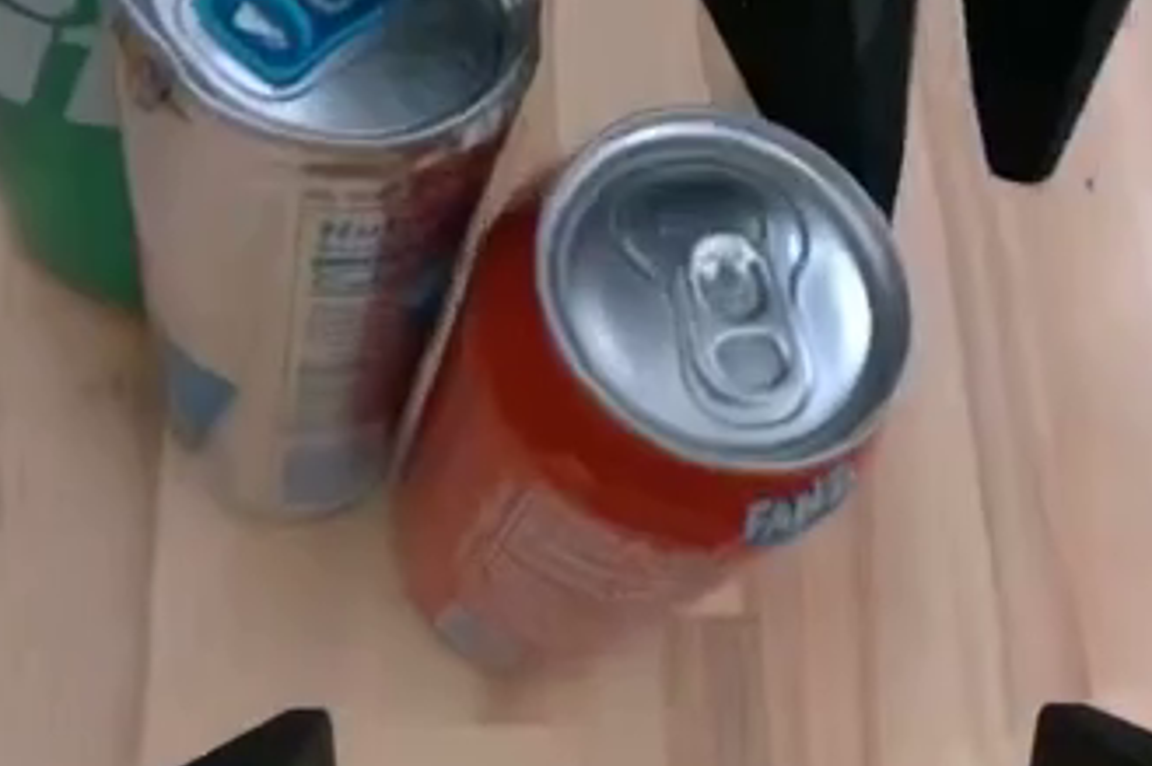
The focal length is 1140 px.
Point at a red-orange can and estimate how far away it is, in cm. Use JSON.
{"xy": [663, 383], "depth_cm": 14.8}
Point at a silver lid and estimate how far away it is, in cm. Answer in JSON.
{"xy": [726, 295], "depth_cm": 15.3}
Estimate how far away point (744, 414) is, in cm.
15.0
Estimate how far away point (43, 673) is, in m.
0.229
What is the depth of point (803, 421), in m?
0.152
